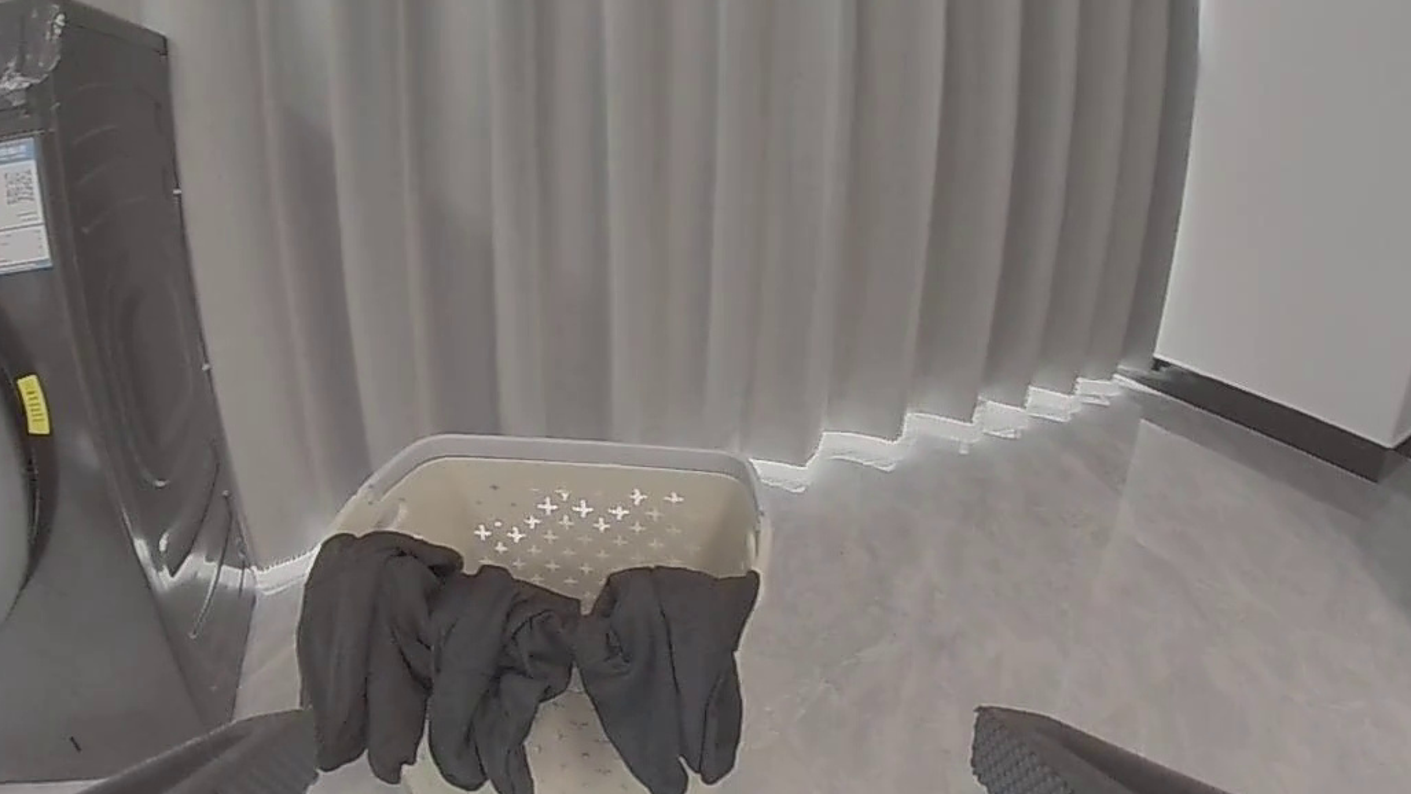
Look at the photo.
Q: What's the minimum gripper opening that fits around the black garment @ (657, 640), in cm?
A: About 12.0 cm
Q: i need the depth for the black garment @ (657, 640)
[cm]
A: About 49.2 cm
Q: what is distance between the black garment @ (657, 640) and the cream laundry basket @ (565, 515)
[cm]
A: About 31.2 cm
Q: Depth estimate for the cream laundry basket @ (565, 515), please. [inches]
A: About 31.0 in
